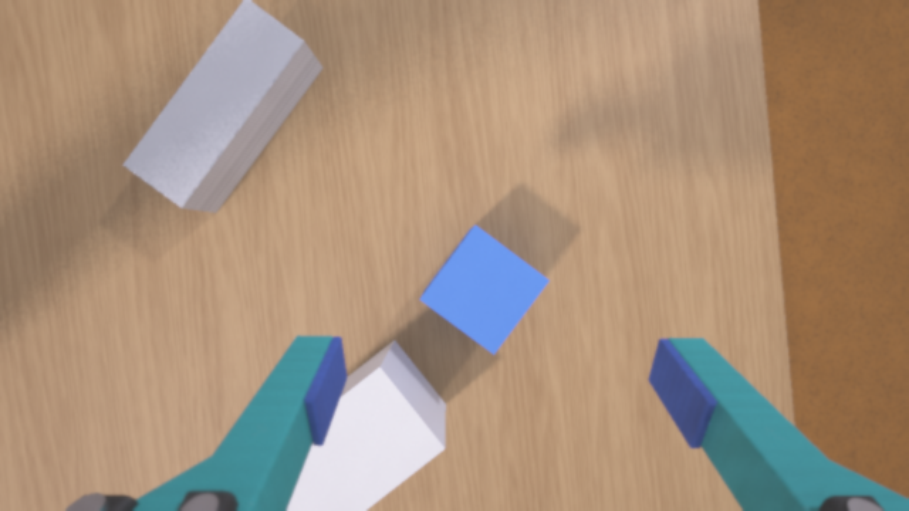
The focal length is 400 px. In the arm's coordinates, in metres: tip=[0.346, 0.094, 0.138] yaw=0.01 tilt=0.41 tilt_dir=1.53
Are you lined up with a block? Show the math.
Block: pixel (483, 288)
Spot straight below the gripper: (472, 300)
Error right in the picture ≈ 0.005 m
Error up in the picture ≈ 0.006 m
Picture right, in the arm's axes = (cos(yaw), sin(yaw)) = (cos(0.01), sin(0.01)) = (1.000, 0.010)
Picture up, in the arm's axes = (-sin(yaw), cos(yaw)) = (-0.010, 1.000)
Move = error right × picture right + error up × picture up = 0.005 × (1.000, 0.010) + 0.006 × (-0.010, 1.000) = (0.005, 0.006) m
New position = tip + move = (0.346, 0.094) + (0.005, 0.006) = (0.351, 0.100) m
Length of the move = √(0.005² + 0.006²) = 0.008 m
Lined up (within 0.02 m)? 0.008 < 0.02, so yes
